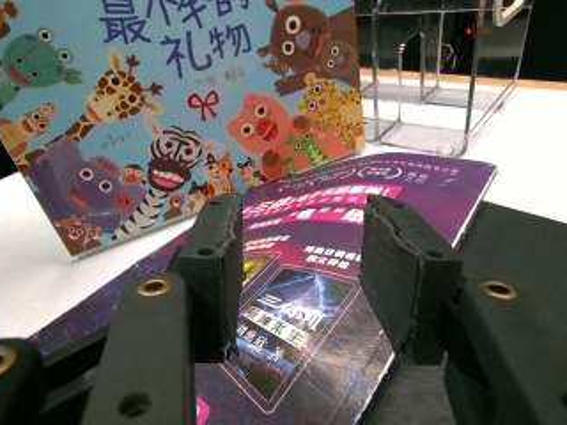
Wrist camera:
Question: How much more depth does pixel x=546, y=50 have than pixel x=390, y=321? Use a full sentence.
Answer: Along the optical axis, pixel x=546, y=50 is offset behind pixel x=390, y=321 by 142 centimeters.

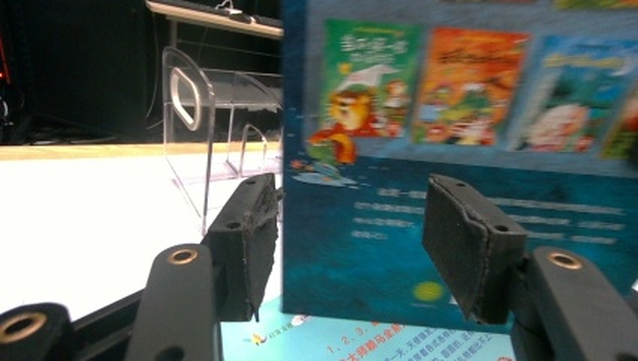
Question: How much more depth does pixel x=440, y=26 have than pixel x=507, y=232? Use a full sentence.
Answer: Along the optical axis, pixel x=440, y=26 is offset behind pixel x=507, y=232 by 8 centimeters.

